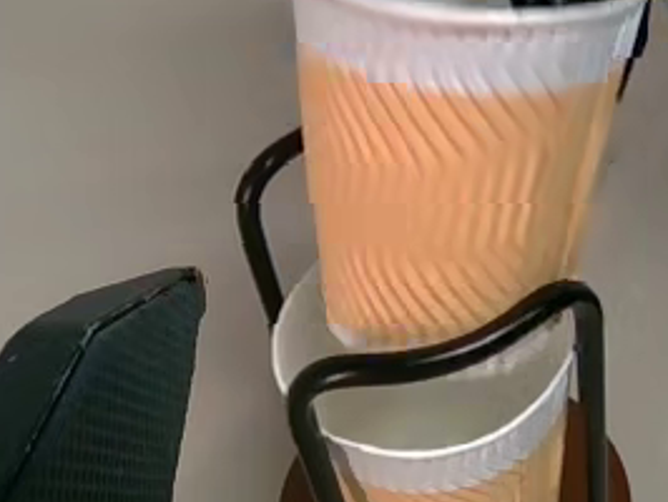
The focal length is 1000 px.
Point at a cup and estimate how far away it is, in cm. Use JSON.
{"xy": [453, 106], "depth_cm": 17.1}
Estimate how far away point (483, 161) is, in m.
0.18
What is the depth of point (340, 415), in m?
0.22
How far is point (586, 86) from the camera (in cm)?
17.6
